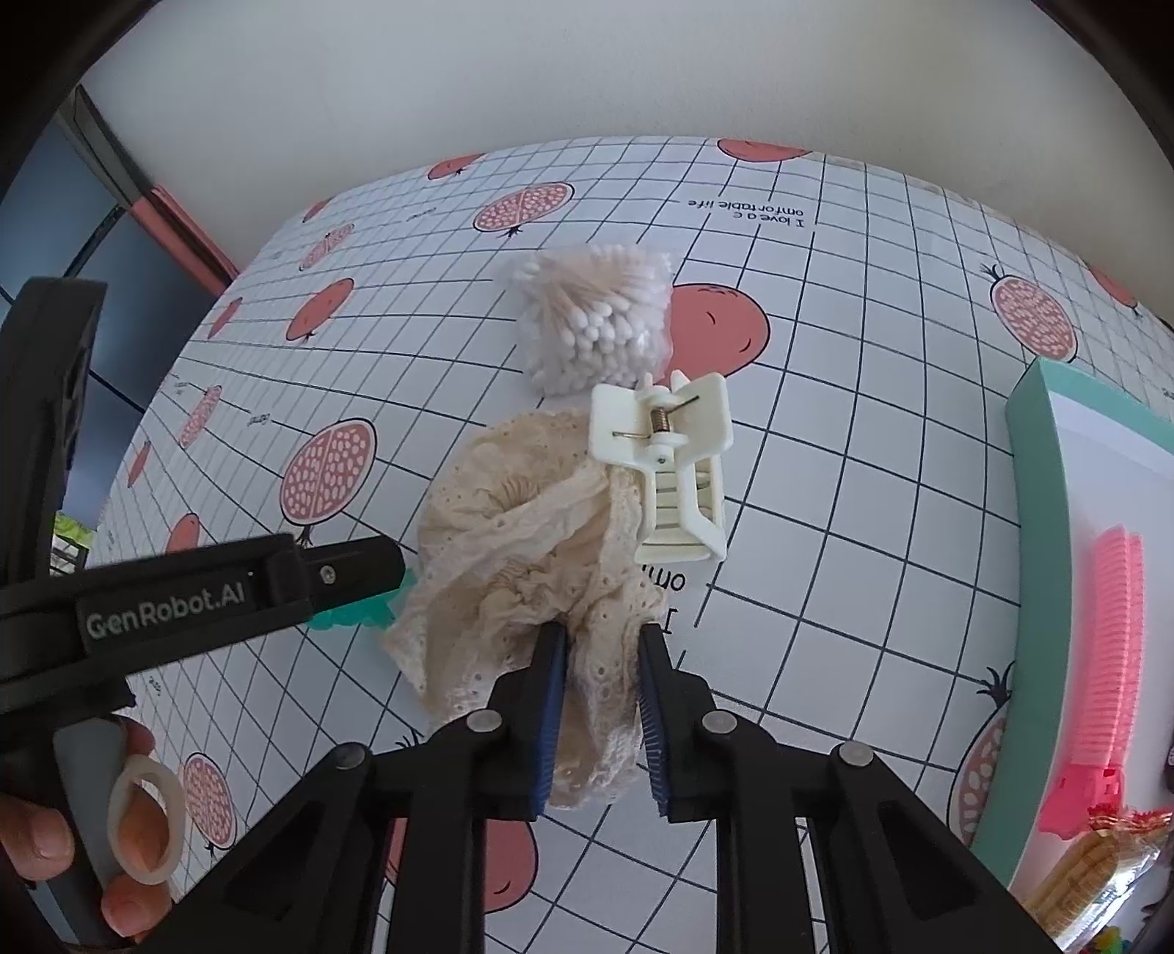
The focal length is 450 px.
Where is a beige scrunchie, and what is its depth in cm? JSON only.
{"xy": [527, 528], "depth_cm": 10.2}
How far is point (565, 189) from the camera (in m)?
0.25
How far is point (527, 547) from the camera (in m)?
0.10
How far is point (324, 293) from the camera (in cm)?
29.3
